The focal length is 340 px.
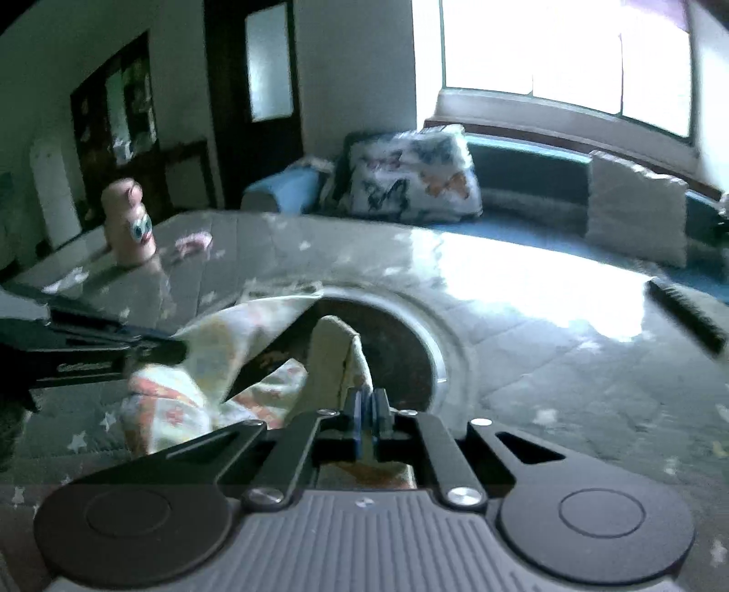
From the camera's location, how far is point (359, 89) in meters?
1.714

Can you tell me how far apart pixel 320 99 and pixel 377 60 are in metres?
0.459

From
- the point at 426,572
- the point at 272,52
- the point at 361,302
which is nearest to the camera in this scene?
the point at 426,572

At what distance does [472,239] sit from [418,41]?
1.771 meters

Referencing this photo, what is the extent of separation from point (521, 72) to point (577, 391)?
2.625 m

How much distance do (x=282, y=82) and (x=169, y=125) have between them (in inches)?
45.73

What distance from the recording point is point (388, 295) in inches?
15.05

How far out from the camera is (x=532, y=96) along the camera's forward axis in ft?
6.169

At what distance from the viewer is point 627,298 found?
35.6 centimetres

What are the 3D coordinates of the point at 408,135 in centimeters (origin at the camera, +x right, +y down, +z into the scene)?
(23.0, -92.3, 156.1)

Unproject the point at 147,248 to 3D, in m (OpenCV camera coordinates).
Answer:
(-0.392, -0.119, 0.512)

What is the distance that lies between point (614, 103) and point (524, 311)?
8.561ft

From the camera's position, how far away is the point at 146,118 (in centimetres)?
253.6

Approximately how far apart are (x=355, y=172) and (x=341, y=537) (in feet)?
5.646

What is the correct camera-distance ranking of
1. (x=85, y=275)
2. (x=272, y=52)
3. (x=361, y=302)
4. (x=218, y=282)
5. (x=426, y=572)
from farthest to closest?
(x=272, y=52), (x=85, y=275), (x=218, y=282), (x=361, y=302), (x=426, y=572)

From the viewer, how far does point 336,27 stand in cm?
150.3

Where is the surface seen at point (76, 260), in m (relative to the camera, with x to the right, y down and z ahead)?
(-3.182, -0.601, 2.677)

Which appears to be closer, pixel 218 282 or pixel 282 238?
pixel 218 282

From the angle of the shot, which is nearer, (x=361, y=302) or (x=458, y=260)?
(x=361, y=302)

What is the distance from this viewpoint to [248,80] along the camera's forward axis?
7.218ft

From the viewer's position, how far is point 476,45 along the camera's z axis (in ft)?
6.003

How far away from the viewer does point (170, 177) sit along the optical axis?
263.9 centimetres

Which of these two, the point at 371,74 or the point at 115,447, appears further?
the point at 371,74
